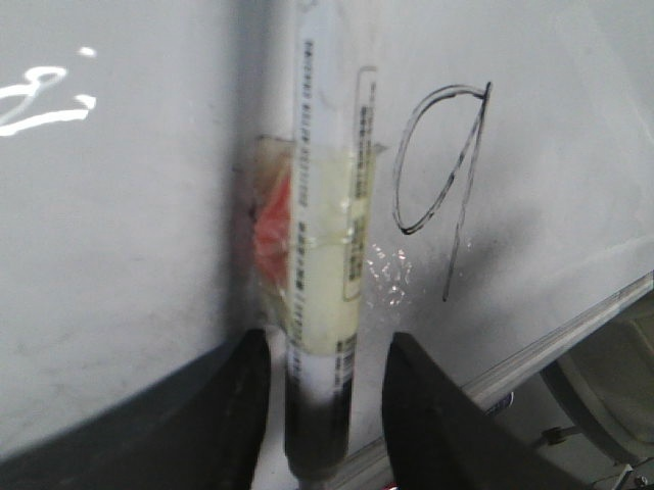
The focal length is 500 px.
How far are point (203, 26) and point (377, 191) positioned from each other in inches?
2.71

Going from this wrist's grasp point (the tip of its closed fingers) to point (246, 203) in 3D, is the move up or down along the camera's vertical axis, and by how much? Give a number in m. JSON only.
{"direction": "up", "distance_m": 0.038}

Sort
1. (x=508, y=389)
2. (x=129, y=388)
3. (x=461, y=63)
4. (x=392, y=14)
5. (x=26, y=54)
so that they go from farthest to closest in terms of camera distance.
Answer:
(x=508, y=389) > (x=461, y=63) > (x=392, y=14) > (x=129, y=388) > (x=26, y=54)

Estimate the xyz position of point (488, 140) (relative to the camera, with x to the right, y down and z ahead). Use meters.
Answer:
(0.058, -0.030, 0.181)

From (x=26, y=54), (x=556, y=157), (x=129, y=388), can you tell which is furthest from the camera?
(x=556, y=157)

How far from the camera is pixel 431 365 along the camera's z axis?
102 millimetres

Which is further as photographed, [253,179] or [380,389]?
[380,389]

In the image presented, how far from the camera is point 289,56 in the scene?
0.351 feet

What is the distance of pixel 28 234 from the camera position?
8.2 centimetres

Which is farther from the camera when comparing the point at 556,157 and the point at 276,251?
the point at 556,157

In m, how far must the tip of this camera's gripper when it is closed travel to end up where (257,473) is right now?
0.051

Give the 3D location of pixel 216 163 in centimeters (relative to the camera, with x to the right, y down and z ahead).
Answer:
(-2.2, -1.2, 10.1)

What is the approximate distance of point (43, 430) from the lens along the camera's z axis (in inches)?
3.67

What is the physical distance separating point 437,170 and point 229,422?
0.330ft

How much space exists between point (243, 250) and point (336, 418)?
4.1cm

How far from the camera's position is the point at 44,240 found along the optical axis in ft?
0.274

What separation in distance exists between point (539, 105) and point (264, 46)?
139 mm

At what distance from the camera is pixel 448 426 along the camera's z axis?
0.085 m

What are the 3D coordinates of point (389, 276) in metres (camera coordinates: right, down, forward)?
(0.020, 0.017, 0.161)

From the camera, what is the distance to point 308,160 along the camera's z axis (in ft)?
0.302

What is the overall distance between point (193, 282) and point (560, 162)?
193 millimetres

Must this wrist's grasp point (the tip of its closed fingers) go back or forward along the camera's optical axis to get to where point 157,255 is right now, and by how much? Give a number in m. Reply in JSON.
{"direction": "back", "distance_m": 0.018}

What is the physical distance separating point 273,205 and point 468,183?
9.8 cm

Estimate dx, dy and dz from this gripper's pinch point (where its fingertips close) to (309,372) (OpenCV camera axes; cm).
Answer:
(-0.3, -0.2, -1.2)

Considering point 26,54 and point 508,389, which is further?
point 508,389

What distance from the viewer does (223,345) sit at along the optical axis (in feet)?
0.329

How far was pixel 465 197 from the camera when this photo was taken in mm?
181
